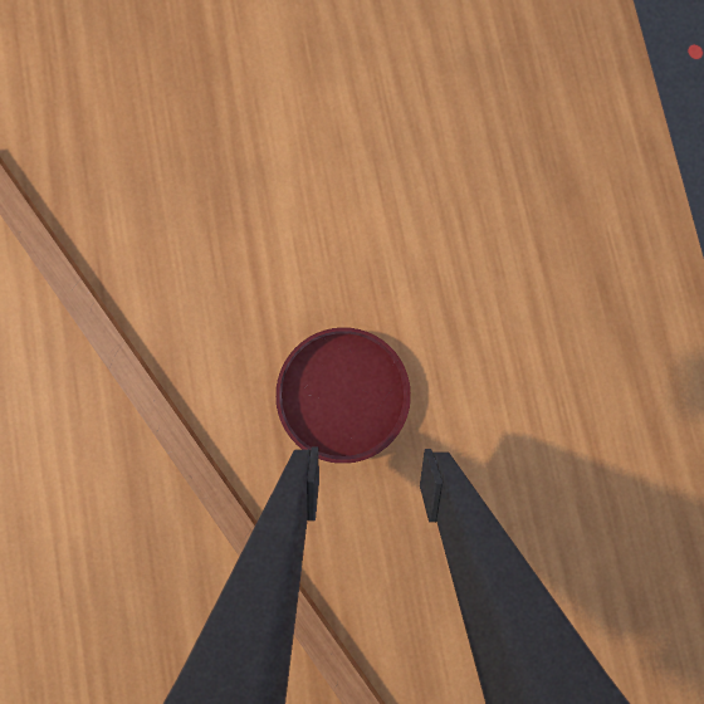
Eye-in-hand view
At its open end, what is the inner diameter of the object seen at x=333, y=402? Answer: 53 mm
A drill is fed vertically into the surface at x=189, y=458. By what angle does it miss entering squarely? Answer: 0 deg
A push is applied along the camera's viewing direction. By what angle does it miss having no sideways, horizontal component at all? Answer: 7 deg
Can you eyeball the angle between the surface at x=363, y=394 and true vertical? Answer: 90 deg
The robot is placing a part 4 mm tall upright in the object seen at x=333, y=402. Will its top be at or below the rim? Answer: yes
